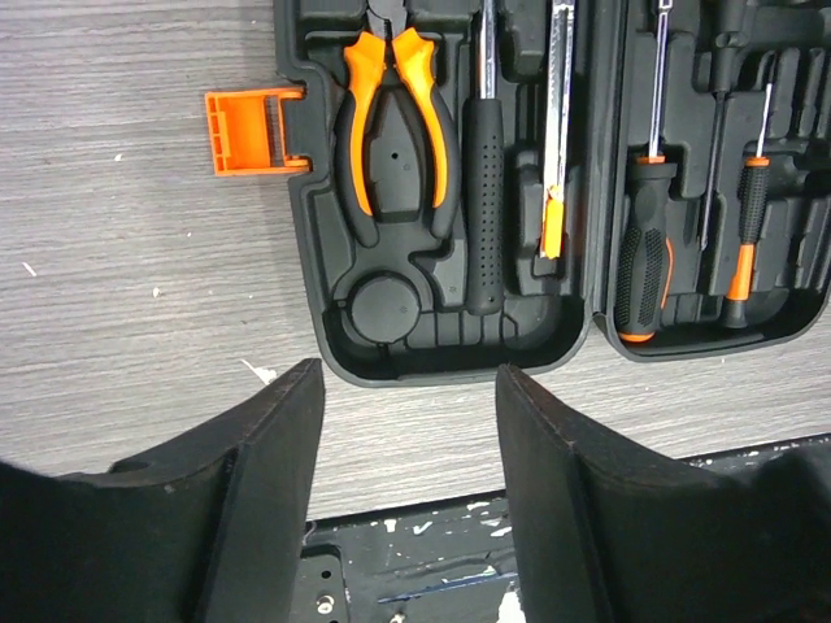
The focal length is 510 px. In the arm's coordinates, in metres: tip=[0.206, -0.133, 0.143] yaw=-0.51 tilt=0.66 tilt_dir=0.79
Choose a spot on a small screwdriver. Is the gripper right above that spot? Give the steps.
Small screwdriver: at (757, 165)
Spot straight below the gripper: (365, 292)
Offset right in the image ≈ 0.207 m
Offset up in the image ≈ 0.064 m
Image right, in the arm's axes = (cos(yaw), sin(yaw)) = (cos(-0.51), sin(-0.51)) = (0.873, -0.488)
Image up, in the arm's axes = (-sin(yaw), cos(yaw)) = (0.488, 0.873)
Move = offset right × image right + offset up × image up = 0.207 × (0.873, -0.488) + 0.064 × (0.488, 0.873) = (0.212, -0.045) m
New position = tip + move = (0.206, -0.133) + (0.212, -0.045) = (0.418, -0.178) m
Distance to move = √(0.212² + (-0.045)²) = 0.217 m
Lined up (within 0.02 m)? 0.217 ≥ 0.02, so no
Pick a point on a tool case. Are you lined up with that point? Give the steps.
Tool case: at (394, 323)
Spot straight below the gripper: (365, 292)
Offset right in the image ≈ 0.015 m
Offset up in the image ≈ -0.017 m
Image right, in the arm's axes = (cos(yaw), sin(yaw)) = (cos(-0.51), sin(-0.51)) = (0.873, -0.488)
Image up, in the arm's axes = (-sin(yaw), cos(yaw)) = (0.488, 0.873)
Move = offset right × image right + offset up × image up = 0.015 × (0.873, -0.488) + (-0.017) × (0.488, 0.873) = (0.005, -0.022) m
New position = tip + move = (0.206, -0.133) + (0.005, -0.022) = (0.211, -0.155) m
Distance to move = √(0.005² + (-0.022)²) = 0.023 m
Lined up (within 0.02 m)? 0.023 ≥ 0.02, so no
